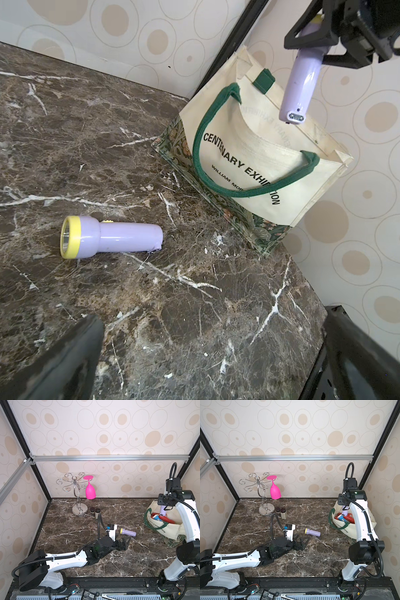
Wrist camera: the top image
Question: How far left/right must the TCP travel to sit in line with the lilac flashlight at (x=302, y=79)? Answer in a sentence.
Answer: Lining my fingers up with the lilac flashlight at (x=302, y=79) takes a sideways move of 0.115 meters right.

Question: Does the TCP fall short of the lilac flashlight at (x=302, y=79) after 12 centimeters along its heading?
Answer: Yes.

